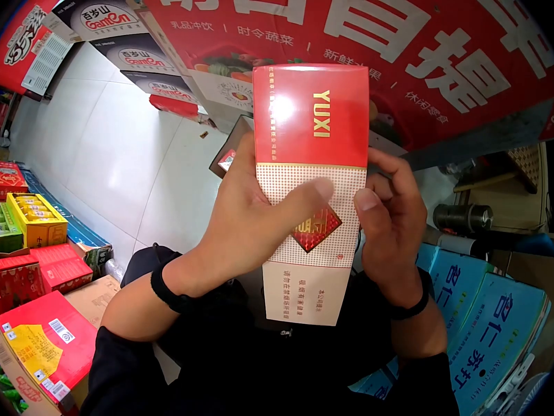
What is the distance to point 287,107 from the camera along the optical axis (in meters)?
0.144

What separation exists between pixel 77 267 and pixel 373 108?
89.4 centimetres

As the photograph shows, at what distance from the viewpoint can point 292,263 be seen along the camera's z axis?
0.650 ft

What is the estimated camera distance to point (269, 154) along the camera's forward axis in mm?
162

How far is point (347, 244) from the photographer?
17.8cm

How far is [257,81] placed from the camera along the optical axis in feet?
0.460

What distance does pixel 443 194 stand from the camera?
0.755 metres

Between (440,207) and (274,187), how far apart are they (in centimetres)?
86.5

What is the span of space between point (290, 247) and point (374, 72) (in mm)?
200

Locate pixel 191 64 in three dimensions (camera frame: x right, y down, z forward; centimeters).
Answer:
(-14.3, -24.4, 28.1)

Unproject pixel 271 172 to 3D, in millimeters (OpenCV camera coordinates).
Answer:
(-4, -28, 168)

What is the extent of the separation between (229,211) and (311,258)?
86 millimetres

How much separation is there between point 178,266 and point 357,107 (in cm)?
20.4

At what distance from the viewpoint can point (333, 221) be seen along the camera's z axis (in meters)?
0.171

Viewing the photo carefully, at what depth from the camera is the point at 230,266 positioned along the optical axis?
0.165m

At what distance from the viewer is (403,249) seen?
156mm

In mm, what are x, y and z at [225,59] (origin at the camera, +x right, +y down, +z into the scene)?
(-72, -214, 245)

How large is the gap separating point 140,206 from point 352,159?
2.626 feet
